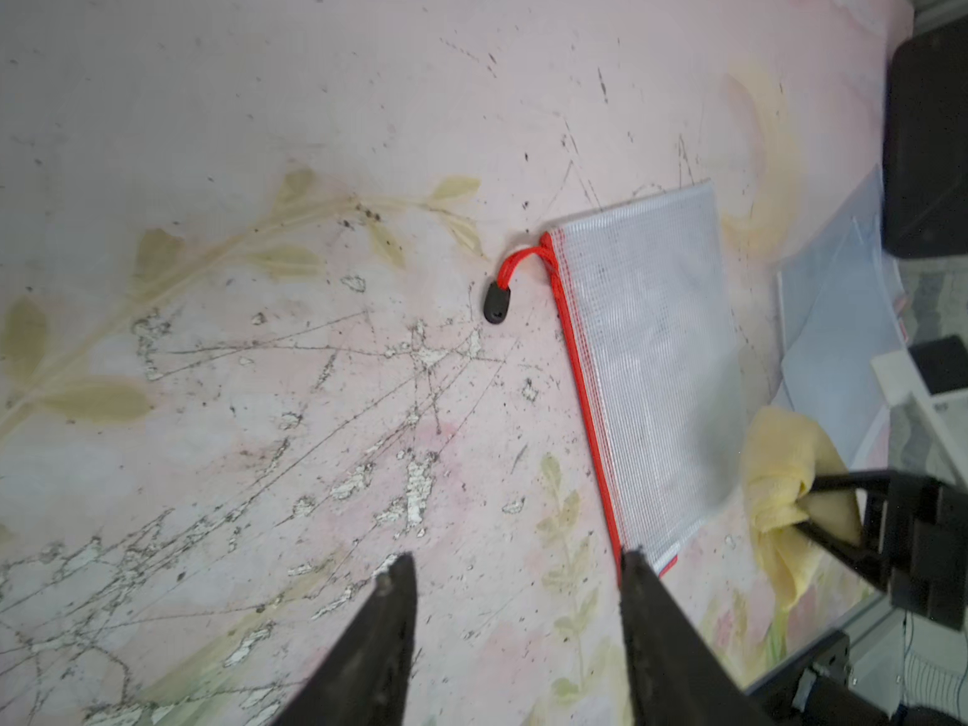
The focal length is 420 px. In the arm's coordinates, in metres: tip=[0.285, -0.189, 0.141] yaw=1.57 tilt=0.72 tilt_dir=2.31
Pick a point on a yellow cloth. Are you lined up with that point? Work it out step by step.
Yellow cloth: at (788, 452)
Going straight down, the gripper lands at: (377, 452)
Gap right in the picture ≈ 0.247 m
Gap up in the picture ≈ -0.021 m
Picture right, in the arm's axes = (cos(yaw), sin(yaw)) = (cos(1.57), sin(1.57)) = (0.001, 1.000)
Picture up, in the arm's axes = (-sin(yaw), cos(yaw)) = (-1.000, 0.001)
Move = gap right · picture right + gap up · picture up = 0.247 · (0.001, 1.000) + (-0.021) · (-1.000, 0.001) = (0.021, 0.247) m
New position = tip + move = (0.285, -0.189) + (0.021, 0.247) = (0.306, 0.058) m
Distance to move = √(0.021² + 0.247²) = 0.248 m
Lined up (within 0.02 m)? 0.248 ≥ 0.02, so no
